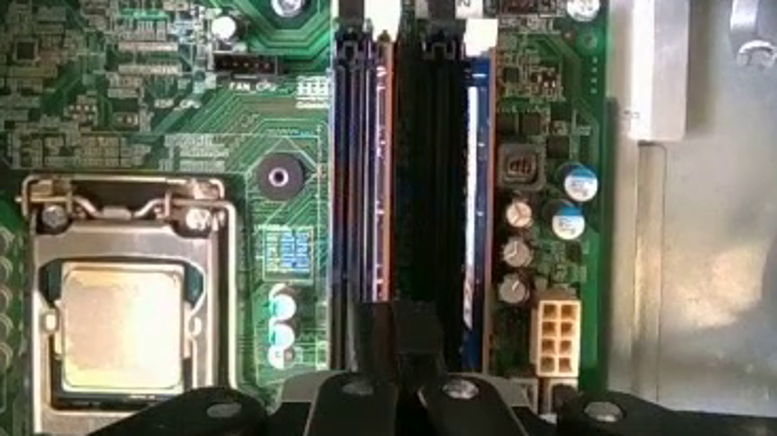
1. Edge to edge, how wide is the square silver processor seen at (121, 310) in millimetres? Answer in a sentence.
I'd estimate 31 mm.
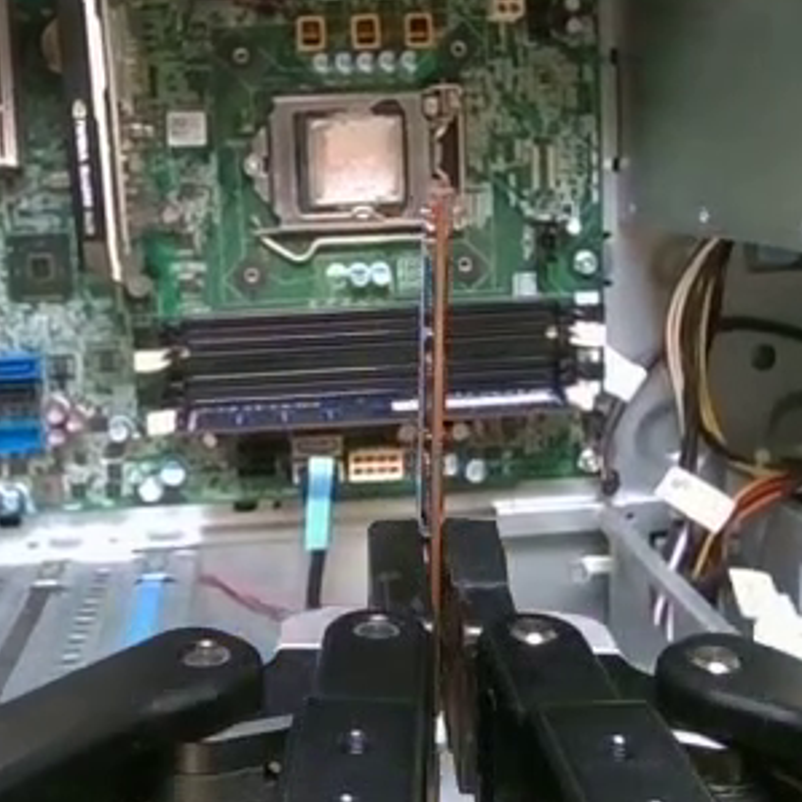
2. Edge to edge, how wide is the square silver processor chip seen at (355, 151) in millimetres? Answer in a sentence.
I'd estimate 35 mm.
